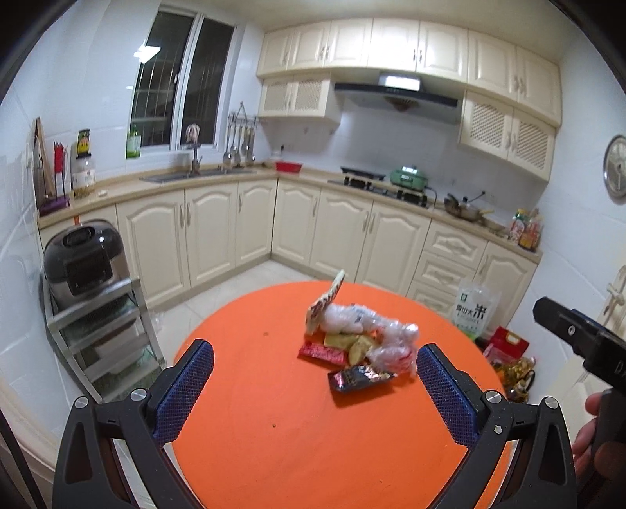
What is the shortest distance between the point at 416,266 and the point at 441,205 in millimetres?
530

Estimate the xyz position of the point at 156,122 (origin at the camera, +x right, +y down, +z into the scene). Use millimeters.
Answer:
(-1319, -1175, 1523)

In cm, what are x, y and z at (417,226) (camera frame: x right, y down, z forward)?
(69.2, -22.3, 148.8)

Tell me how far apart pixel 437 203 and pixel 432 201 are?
0.139 feet

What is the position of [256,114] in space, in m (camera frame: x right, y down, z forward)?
(-0.598, -1.587, 2.257)

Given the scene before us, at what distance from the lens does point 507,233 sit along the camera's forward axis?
49.17 inches

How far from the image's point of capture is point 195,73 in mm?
1566

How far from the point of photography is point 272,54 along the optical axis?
1.89 metres

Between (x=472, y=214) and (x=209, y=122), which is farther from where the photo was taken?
(x=209, y=122)

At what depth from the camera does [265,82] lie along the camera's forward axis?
2156mm

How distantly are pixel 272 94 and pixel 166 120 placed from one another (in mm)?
1173

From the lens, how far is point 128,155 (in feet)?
4.43

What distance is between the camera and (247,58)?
1.83 m

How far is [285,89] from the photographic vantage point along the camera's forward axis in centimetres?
207.6

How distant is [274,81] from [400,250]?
2.17 m

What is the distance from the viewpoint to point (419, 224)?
1475 millimetres

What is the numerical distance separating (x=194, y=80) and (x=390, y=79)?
1728mm

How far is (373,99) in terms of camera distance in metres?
1.82

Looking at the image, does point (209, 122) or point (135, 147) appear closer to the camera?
point (135, 147)

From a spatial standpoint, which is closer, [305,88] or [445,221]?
[445,221]

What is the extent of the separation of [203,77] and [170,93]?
37.5 centimetres
